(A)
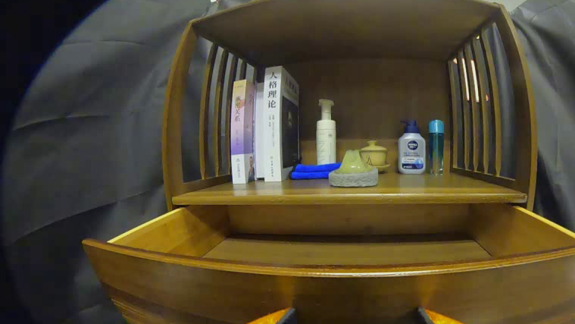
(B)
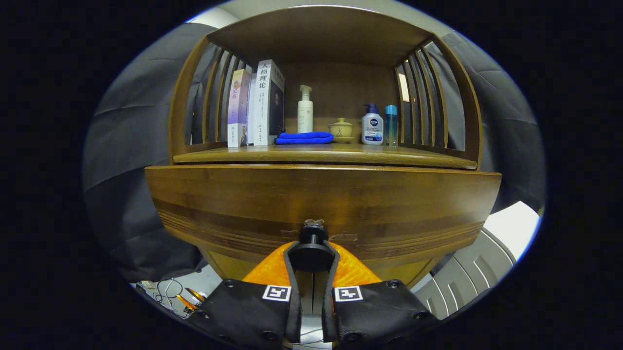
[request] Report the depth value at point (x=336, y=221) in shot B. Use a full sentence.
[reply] Relative to the camera, point (x=336, y=221) in shot B sits at a depth of 14.0 centimeters.
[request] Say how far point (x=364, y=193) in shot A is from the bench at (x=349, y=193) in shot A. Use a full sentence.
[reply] The actual distance between point (x=364, y=193) in shot A and the bench at (x=349, y=193) in shot A is close to 2.1 centimeters.
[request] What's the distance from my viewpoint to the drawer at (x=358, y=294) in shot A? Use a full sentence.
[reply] Measured from the camera, the drawer at (x=358, y=294) in shot A is 10.8 centimeters away.
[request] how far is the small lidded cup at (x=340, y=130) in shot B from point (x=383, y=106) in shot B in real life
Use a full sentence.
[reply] The real-world distance between point (x=383, y=106) in shot B and the small lidded cup at (x=340, y=130) in shot B is approximately 21.2 centimeters.
